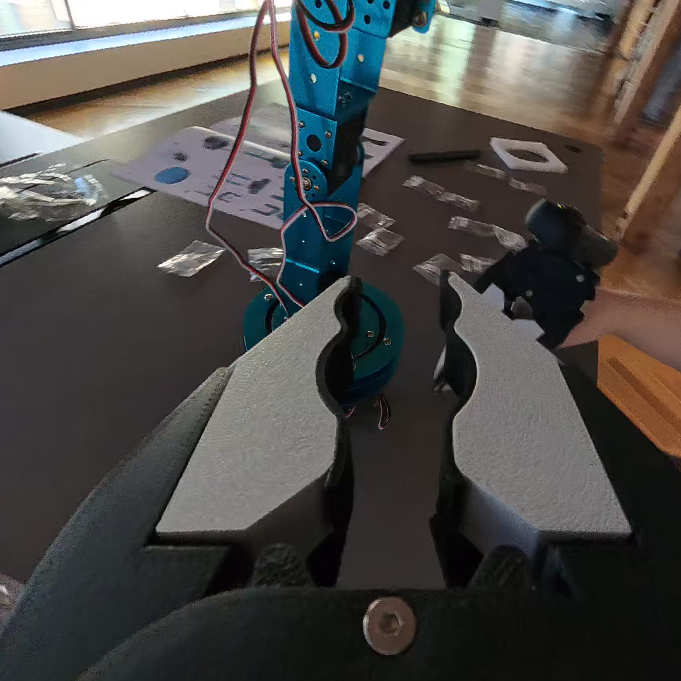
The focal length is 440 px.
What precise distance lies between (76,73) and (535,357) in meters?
4.327

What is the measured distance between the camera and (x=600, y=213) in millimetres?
670

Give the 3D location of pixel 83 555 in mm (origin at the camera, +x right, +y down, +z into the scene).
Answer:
(-34, 29, 69)

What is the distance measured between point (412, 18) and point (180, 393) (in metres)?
0.311

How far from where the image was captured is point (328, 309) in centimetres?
11.5

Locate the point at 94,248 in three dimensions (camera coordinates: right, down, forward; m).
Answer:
(-0.255, -0.102, 0.514)

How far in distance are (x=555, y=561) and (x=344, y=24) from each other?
19.4cm

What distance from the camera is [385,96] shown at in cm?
100.6

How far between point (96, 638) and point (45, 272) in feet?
1.648

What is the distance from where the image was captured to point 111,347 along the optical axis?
0.414 m

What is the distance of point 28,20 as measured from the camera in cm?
337.2

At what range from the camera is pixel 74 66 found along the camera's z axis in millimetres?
3403

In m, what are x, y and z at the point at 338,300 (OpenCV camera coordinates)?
(0.001, -0.011, 0.118)

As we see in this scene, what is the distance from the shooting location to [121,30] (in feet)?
12.902

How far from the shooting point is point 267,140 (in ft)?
2.469

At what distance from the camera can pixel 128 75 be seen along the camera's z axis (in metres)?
3.798
